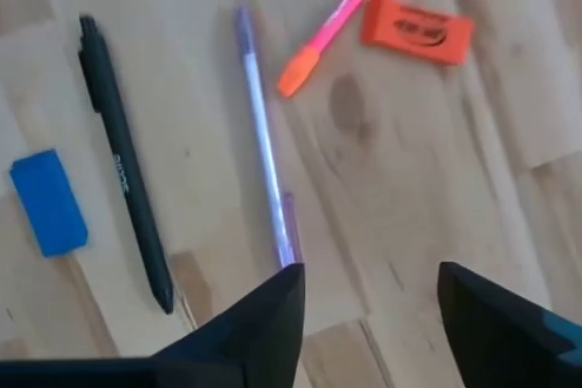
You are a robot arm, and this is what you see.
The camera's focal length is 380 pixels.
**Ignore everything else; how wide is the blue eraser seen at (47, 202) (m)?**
Around 0.024 meters

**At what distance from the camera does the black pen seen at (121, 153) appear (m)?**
Around 0.182 meters

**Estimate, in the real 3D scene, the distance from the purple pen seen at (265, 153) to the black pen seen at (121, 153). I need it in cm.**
Around 6.8 centimeters

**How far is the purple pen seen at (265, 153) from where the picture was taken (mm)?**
Around 186 millimeters

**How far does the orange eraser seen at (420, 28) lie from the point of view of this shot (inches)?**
Around 7.1 inches

